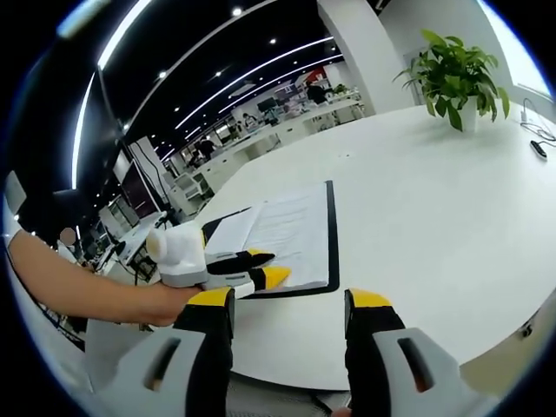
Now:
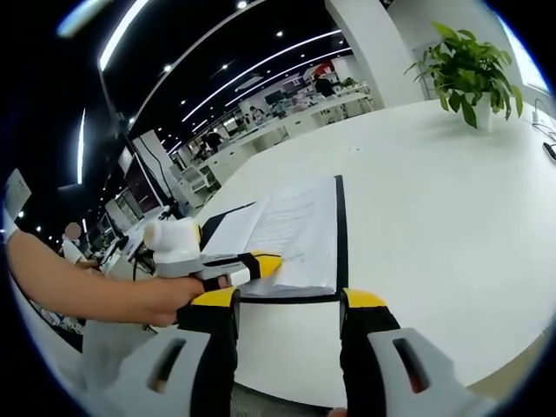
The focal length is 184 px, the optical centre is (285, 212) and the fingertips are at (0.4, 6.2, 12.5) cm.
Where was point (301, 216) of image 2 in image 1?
[294, 220]
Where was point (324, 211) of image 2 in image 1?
[316, 214]
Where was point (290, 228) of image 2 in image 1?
[285, 230]
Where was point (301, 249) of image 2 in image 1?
[296, 249]
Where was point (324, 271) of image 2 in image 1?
[318, 268]
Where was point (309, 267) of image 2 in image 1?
[304, 265]
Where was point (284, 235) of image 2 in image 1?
[279, 237]
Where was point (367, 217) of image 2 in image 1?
[356, 218]
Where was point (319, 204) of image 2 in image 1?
[312, 208]
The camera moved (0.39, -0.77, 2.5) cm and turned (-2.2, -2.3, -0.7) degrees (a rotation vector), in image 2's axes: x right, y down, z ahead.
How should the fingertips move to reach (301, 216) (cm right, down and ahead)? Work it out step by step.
Same point in image 1: (294, 220)
Lens distortion: small
With the camera's turn undone = (294, 220) rotated by (2.2, 2.3, 0.7) degrees = (301, 213)
Disparity in y = 213 - 216 = -3 px, too small to triangulate
Estimated depth: about 36.3 cm
Right of the camera = (x - centre x) * depth / focal length = (301 - 285) * 36.3 / 184 = 3.2 cm
Down from the camera = (y - centre y) * depth / focal length = (216 - 212) * 36.3 / 184 = 0.8 cm
From the fingertips = (right, down, depth) - fingertips = (3.2, 0.8, 36.3) - (0.4, 6.2, 12.5) = (2.8, -5.4, 23.8) cm
If I closed now, would that point be between the fingertips? no
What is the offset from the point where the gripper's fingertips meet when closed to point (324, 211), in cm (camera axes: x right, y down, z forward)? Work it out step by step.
Same point in image 1: (316, 214)
Lens distortion: small
With the camera's turn undone = (316, 214) rotated by (2.2, 2.3, 0.7) degrees = (324, 207)
Disparity in y = 207 - 211 = -4 px, too small to triangulate
Estimated depth: about 34.4 cm
Right of the camera = (x - centre x) * depth / focal length = (324 - 285) * 34.4 / 184 = 7.3 cm
Down from the camera = (y - centre y) * depth / focal length = (211 - 212) * 34.4 / 184 = -0.2 cm
From the fingertips = (right, down, depth) - fingertips = (7.3, -0.2, 34.4) - (0.4, 6.2, 12.5) = (6.9, -6.4, 21.9) cm
If I closed now, would that point be between the fingertips? no
